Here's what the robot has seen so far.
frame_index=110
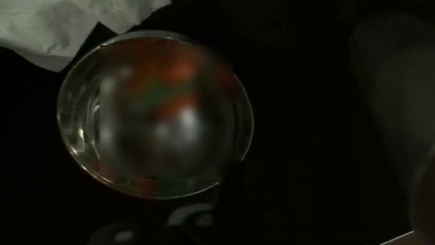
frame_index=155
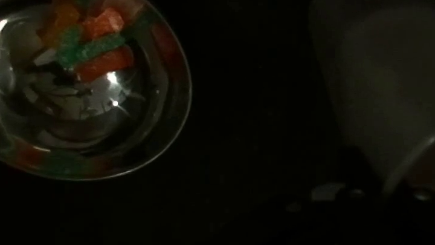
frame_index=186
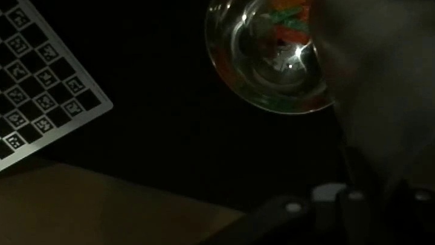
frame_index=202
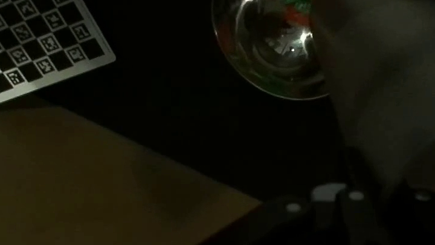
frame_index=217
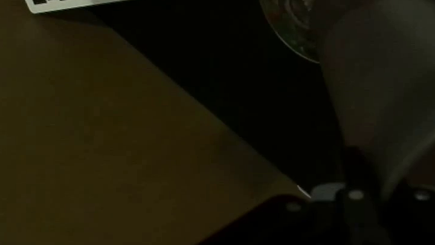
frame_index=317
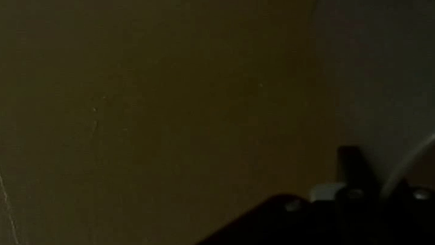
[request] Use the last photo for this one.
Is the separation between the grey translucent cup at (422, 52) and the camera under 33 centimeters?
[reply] yes
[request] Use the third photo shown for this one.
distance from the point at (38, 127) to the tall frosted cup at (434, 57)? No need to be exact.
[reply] ~47 centimeters
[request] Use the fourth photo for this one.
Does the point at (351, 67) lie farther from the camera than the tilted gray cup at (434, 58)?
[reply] yes
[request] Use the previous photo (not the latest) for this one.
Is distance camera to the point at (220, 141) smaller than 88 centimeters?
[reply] yes
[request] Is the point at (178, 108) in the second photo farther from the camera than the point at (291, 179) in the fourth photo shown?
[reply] no
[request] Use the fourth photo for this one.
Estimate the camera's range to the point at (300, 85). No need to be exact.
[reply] ~35 centimeters
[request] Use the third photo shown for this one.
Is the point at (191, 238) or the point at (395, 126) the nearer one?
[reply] the point at (395, 126)
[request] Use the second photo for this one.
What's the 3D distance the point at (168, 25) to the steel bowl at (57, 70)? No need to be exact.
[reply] ~7 centimeters
